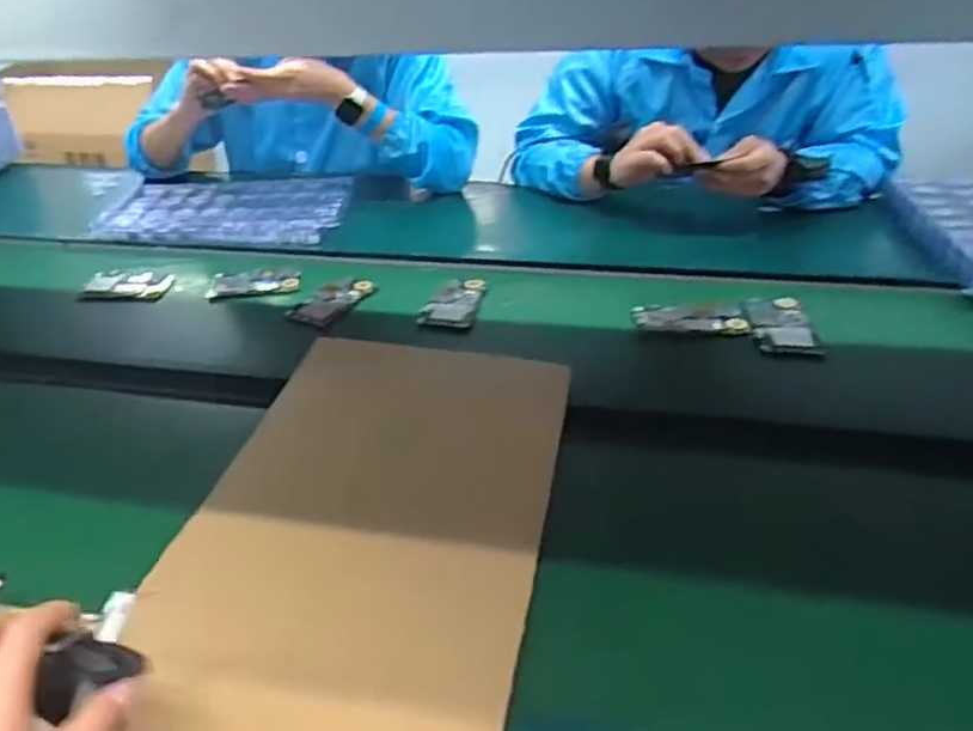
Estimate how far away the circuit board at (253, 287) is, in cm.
103.2
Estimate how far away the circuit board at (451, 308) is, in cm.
94.6
